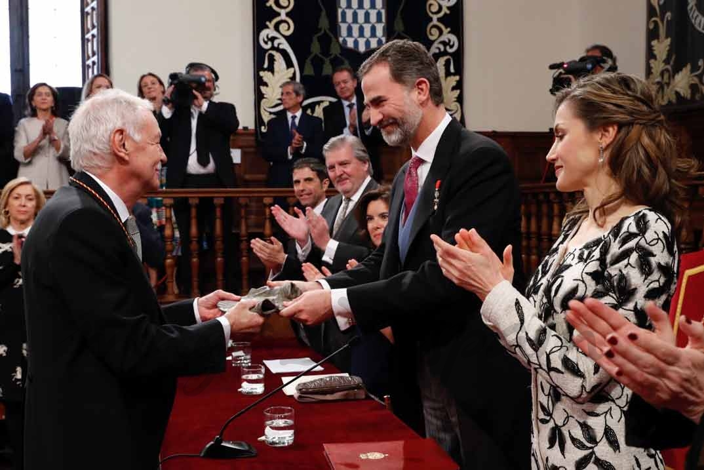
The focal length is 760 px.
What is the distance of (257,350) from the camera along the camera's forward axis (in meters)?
3.35

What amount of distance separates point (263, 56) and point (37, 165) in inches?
107

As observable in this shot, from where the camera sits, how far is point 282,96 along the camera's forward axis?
656cm

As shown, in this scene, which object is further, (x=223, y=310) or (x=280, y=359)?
(x=280, y=359)

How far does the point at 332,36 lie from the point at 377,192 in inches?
193

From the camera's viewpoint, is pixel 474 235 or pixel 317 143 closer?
pixel 474 235

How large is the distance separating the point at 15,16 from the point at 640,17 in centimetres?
651

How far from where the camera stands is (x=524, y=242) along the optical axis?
6254 millimetres

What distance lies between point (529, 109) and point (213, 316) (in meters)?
7.04

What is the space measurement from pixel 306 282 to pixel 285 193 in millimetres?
3069

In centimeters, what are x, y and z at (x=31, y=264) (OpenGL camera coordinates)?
(-76, -7, -179)

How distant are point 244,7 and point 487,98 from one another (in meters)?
2.89

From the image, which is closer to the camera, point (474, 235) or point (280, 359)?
point (474, 235)

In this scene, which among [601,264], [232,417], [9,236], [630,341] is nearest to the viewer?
[630,341]

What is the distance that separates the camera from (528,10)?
28.7ft

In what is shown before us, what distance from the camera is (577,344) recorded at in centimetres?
140

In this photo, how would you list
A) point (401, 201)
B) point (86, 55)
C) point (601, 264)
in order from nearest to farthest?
point (601, 264) < point (401, 201) < point (86, 55)

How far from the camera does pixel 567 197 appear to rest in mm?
5457

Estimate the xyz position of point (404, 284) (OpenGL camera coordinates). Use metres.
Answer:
(0.16, -0.15, -2.22)

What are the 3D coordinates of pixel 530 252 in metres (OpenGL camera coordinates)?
(1.43, -0.14, -6.04)

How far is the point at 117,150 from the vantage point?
1.92 meters

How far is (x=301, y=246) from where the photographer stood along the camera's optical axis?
417cm

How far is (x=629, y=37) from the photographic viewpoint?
313 inches
